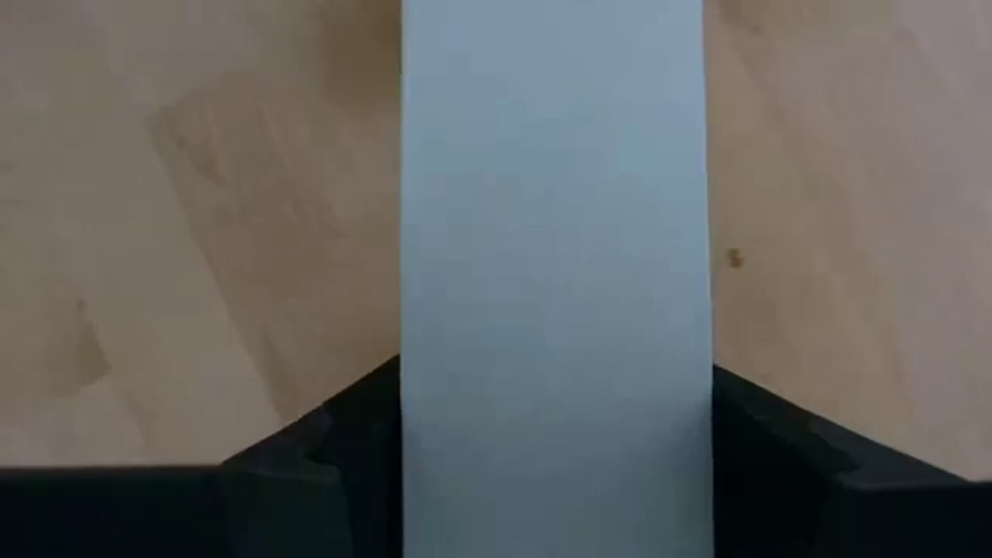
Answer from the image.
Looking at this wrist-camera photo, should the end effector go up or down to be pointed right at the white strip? up
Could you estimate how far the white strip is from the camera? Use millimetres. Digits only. 83
